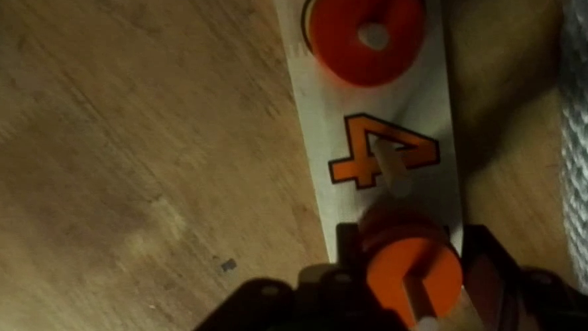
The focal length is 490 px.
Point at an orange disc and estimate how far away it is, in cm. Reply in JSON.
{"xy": [366, 24], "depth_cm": 15.1}
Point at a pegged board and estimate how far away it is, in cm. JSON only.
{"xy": [398, 111], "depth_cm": 16.9}
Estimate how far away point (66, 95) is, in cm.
17.2
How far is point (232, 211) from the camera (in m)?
0.19
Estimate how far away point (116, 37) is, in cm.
16.7
